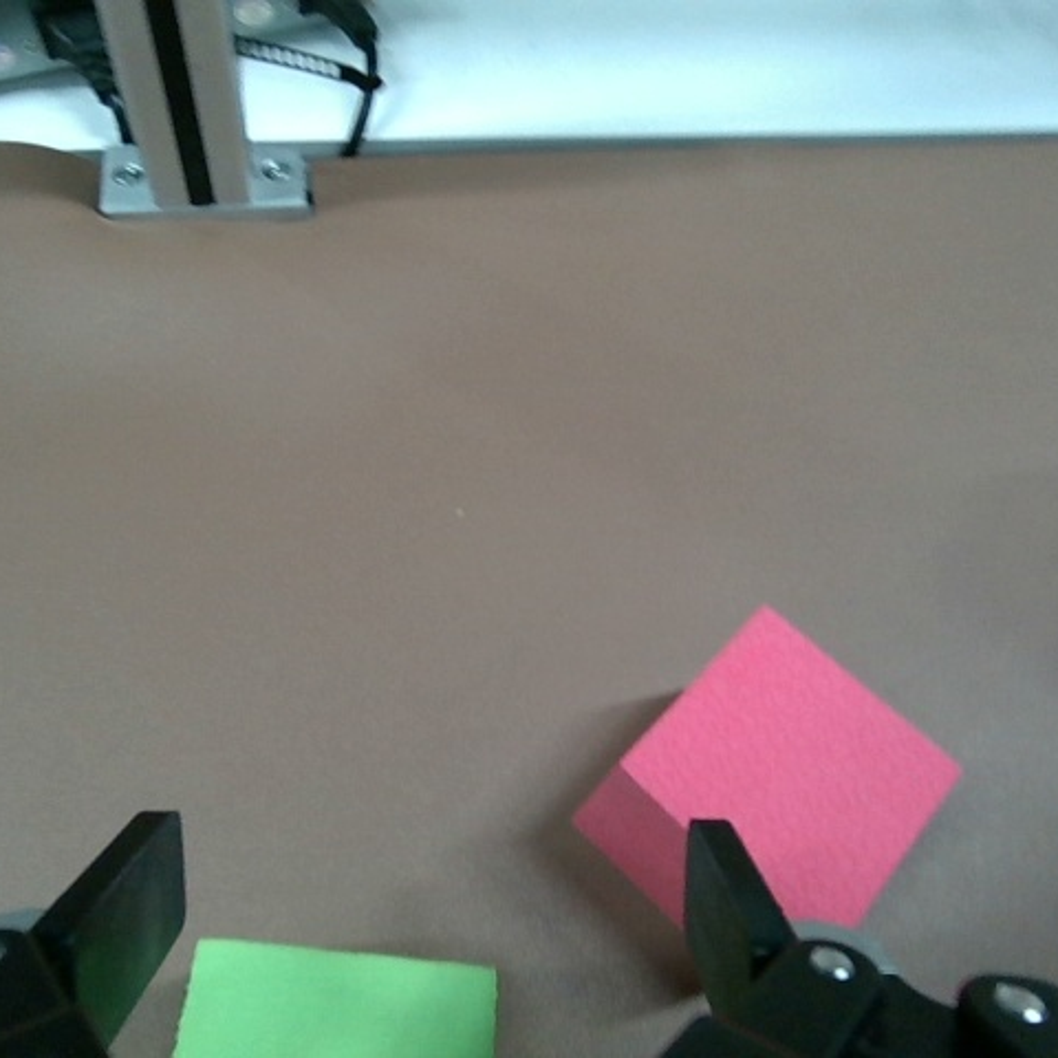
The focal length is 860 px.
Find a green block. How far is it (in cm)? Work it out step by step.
Pixel: (265, 1001)
Edges: (188, 998), (494, 998)
Span in pixels = 494 - 188 = 306 px
Real span: about 5.9 cm
Depth = focal length * real span / span in pixels = 860 * 5.9 / 306 = 16.6 cm
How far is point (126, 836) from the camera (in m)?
0.139
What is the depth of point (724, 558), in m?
0.295
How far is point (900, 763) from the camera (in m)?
0.198
